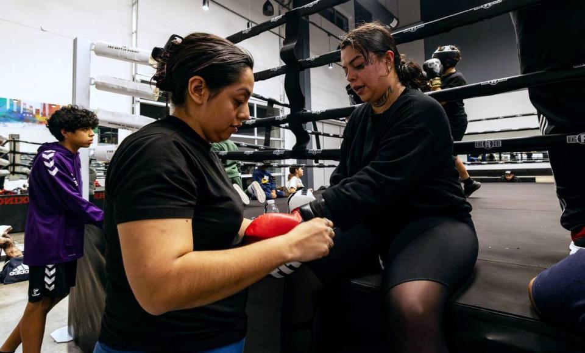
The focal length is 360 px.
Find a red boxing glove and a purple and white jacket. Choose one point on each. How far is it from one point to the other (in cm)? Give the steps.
Red boxing glove: at (271, 225), depth ≈ 130.6 cm
Purple and white jacket: at (56, 208), depth ≈ 218.4 cm
Difference across the image ≈ 134.8 cm
Depth difference = 218.4 - 130.6 = 87.8 cm
Total distance = √(difference across the image² + depth difference²) = √(134.8² + 87.8²) = 160.9 cm
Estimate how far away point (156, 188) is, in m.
1.004
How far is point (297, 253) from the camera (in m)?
1.104
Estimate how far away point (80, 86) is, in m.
2.393
